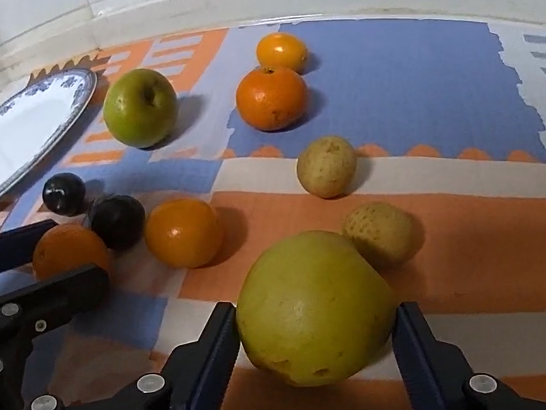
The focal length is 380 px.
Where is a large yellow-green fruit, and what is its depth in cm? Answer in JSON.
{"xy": [315, 311], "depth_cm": 9.7}
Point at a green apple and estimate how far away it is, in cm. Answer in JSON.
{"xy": [140, 102], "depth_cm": 19.8}
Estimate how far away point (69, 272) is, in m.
0.123
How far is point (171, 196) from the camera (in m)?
0.193
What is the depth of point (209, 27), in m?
0.345
